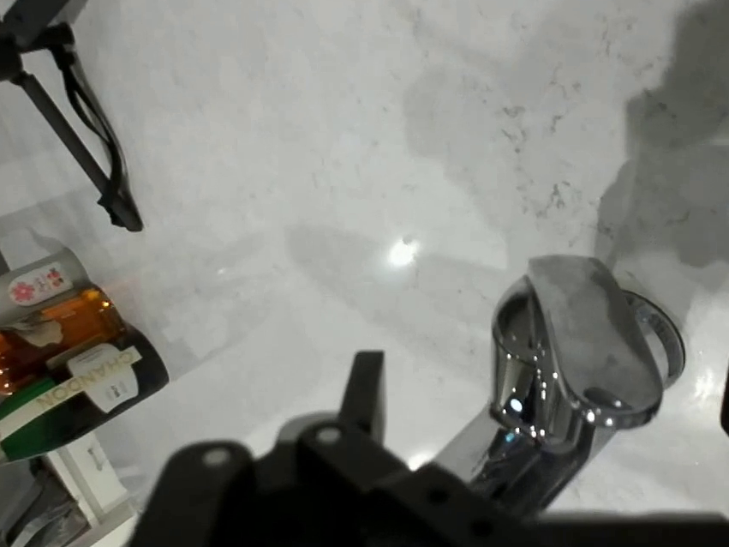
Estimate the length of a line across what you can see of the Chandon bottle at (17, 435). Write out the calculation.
Real size ≈ 6.4 cm
Endpoints: (0, 405), (30, 457)
Size in pixels = √((30 − 0)² + (457 − 405)²) = 60 px
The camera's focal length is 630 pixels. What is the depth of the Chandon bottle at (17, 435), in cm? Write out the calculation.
Depth = focal length × real size / size in pixels = 630 × 6.4 / 60 = 67.2 cm
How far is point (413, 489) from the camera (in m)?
0.09
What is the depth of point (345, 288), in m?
0.41
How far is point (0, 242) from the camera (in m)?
1.13
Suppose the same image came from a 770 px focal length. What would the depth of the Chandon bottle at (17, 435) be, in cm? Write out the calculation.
Depth = focal length × real size / size in pixels = 770 × 6.4 / 60 = 82.1 cm
